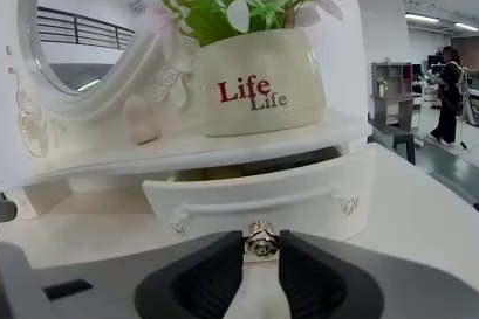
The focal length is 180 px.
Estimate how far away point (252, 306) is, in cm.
9.9
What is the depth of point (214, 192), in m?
0.112
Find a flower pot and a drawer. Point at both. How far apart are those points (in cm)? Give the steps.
Flower pot: at (258, 83), depth ≈ 12.2 cm
Drawer: at (322, 199), depth ≈ 11.8 cm
Gap in the image plane ≈ 9.4 cm
Depth gap = 12.2 - 11.8 = 0.4 cm
Straight-line distance = √(gap in the image plane² + depth gap²) = √(9.4² + 0.4²) = 9.4 cm
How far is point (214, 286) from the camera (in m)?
0.076
